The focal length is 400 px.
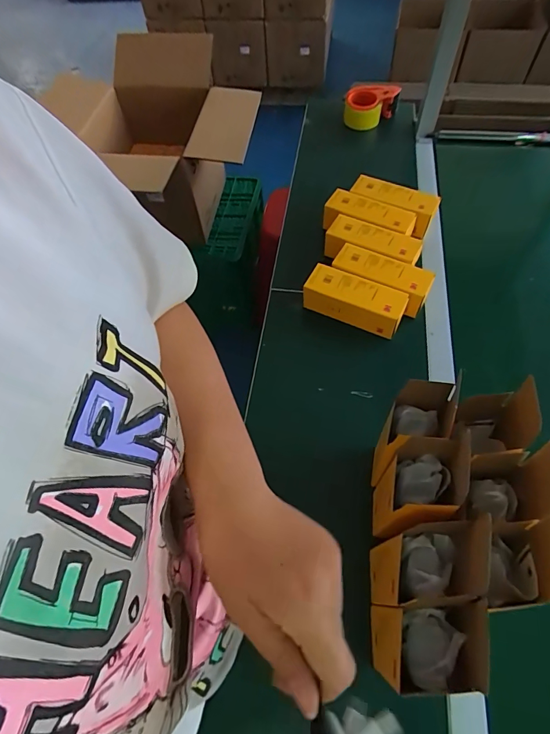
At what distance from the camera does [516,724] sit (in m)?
0.438

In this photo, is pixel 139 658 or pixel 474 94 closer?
pixel 139 658

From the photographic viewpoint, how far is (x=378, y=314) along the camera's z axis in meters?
0.677

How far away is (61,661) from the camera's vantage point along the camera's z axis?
148 mm

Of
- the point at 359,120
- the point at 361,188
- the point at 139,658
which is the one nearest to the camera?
the point at 139,658

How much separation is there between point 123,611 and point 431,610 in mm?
317

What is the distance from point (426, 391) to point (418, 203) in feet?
1.679

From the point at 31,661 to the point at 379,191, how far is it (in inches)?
34.36

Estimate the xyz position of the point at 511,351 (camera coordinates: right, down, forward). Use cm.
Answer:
(48.3, -3.1, 80.9)

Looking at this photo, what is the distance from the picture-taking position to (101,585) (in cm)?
16.5

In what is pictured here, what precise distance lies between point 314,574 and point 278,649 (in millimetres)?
44

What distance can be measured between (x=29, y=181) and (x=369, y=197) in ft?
2.491

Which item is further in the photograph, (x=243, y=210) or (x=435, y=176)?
(x=243, y=210)

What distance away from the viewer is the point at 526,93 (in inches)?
50.10

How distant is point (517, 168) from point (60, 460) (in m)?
1.296

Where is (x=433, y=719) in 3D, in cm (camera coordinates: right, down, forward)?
(17.7, 39.4, 44.4)

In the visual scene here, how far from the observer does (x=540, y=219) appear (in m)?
1.174

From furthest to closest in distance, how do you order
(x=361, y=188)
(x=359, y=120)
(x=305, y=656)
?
(x=359, y=120)
(x=361, y=188)
(x=305, y=656)

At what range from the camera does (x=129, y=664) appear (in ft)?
0.584

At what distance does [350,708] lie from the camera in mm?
258

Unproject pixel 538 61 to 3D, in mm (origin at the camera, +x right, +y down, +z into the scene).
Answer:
(1272, -1471, 1915)

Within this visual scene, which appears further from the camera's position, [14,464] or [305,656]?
[305,656]

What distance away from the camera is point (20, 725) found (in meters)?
0.136
